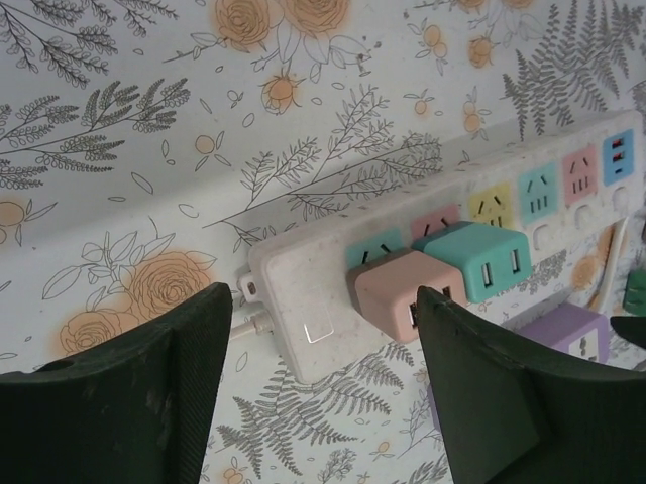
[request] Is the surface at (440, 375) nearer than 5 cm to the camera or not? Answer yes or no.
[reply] no
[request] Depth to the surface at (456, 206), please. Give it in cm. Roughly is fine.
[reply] 23
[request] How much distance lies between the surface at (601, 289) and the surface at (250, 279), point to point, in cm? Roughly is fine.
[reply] 32
